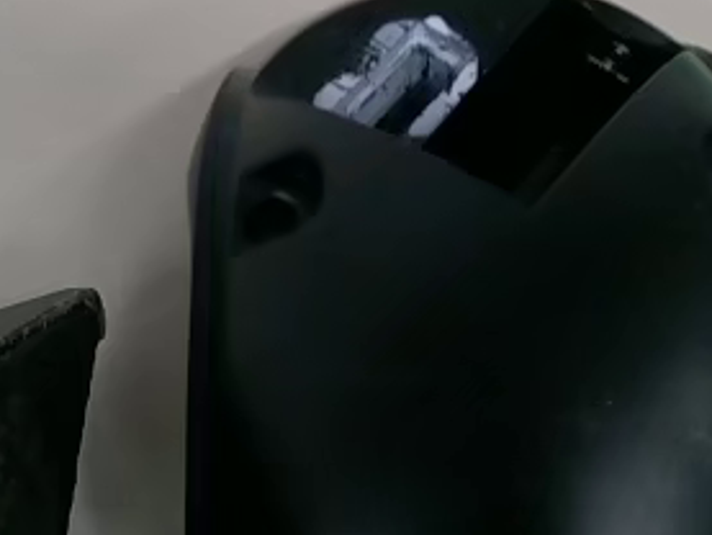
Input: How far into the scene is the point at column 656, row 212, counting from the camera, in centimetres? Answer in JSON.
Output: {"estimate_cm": 9}
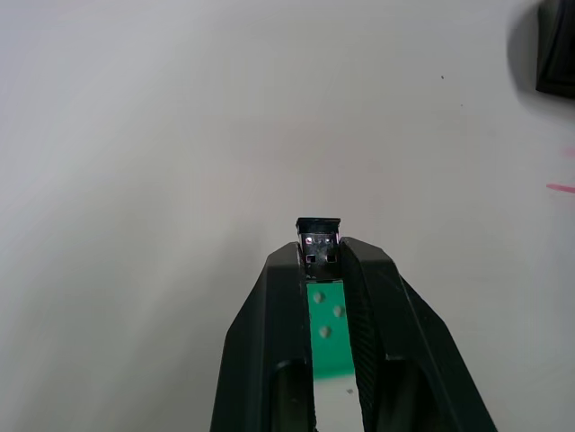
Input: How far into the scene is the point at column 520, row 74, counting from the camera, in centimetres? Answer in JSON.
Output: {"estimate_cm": 21}
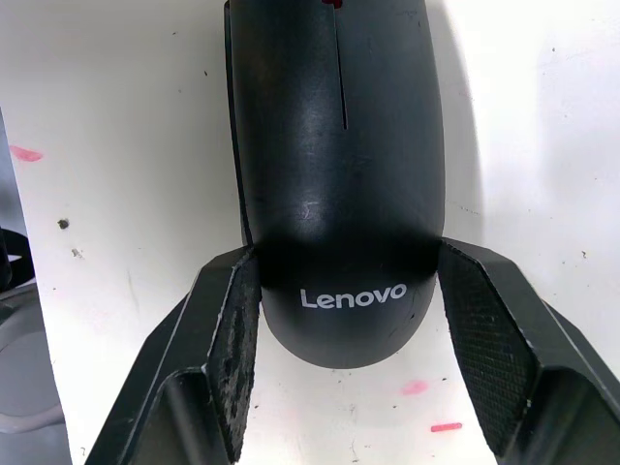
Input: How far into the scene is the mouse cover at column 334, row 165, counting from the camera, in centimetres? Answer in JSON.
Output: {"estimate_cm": 9}
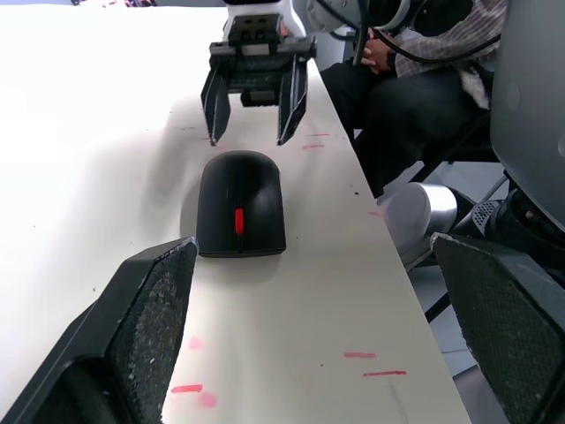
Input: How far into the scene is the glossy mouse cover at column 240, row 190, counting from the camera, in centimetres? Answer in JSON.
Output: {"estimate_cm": 24}
